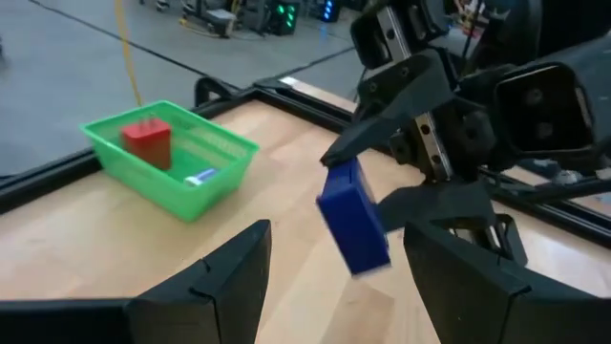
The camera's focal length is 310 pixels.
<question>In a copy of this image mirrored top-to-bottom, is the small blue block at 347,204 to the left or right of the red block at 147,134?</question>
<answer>Right.</answer>
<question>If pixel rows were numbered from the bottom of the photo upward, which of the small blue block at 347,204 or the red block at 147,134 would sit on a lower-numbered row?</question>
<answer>The small blue block.</answer>
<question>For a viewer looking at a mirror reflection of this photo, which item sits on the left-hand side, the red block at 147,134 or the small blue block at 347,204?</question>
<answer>The small blue block.</answer>
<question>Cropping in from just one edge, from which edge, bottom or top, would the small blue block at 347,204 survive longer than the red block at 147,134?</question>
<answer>Top.</answer>
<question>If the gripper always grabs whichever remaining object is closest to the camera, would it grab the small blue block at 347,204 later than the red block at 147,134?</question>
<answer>No.</answer>
